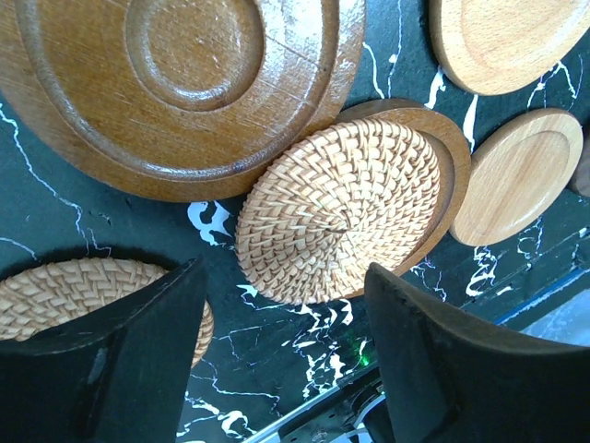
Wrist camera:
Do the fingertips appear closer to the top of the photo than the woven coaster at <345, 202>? No.
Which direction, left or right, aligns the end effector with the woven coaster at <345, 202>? Right.
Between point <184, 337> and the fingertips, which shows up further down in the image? Point <184, 337>.
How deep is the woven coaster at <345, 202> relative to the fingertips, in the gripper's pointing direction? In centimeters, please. 2.2 cm.
